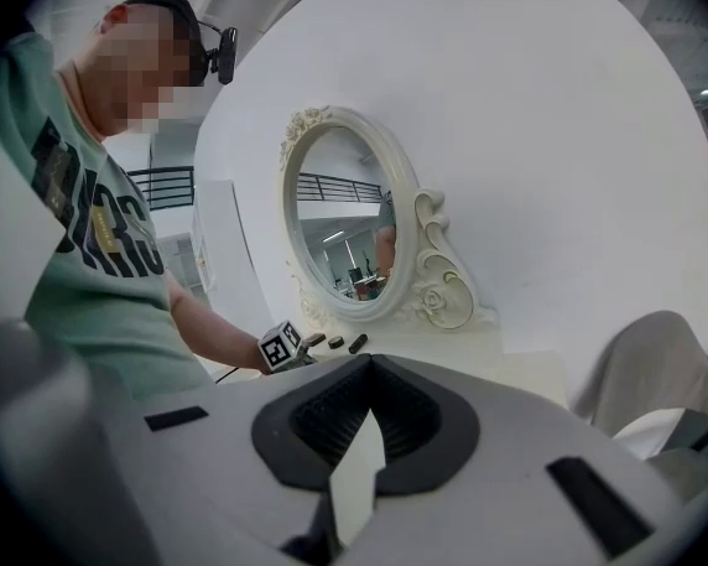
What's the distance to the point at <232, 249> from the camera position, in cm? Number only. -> 110.4
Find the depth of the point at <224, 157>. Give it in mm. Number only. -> 1156
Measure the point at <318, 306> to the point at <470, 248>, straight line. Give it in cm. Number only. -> 55.6
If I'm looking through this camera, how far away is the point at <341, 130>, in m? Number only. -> 0.445
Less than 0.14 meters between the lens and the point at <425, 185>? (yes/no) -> no
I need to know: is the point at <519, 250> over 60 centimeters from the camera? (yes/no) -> no
